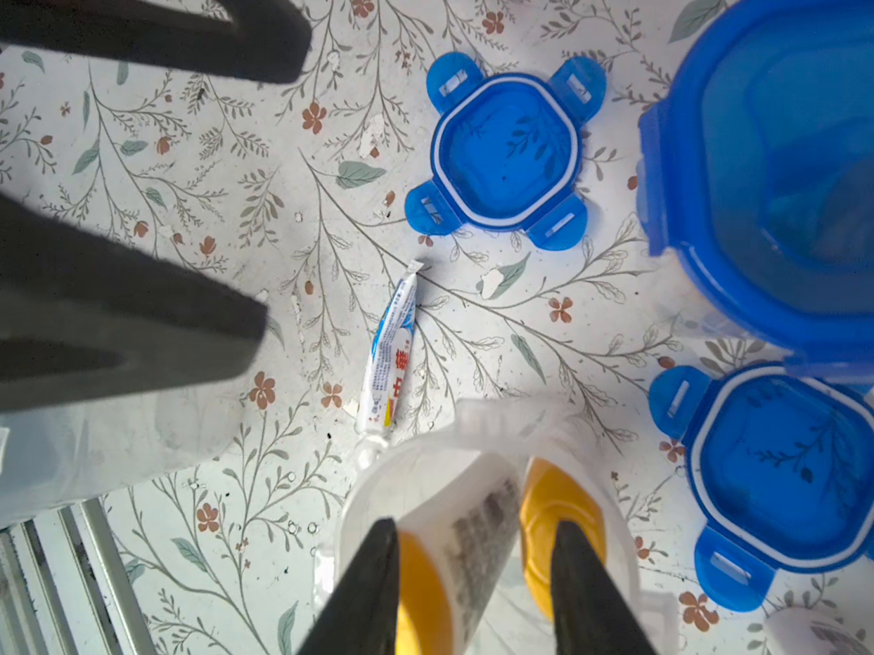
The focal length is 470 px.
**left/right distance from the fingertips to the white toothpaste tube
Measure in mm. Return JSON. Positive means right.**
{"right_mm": -49}

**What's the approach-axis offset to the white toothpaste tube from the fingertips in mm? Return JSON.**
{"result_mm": 152}

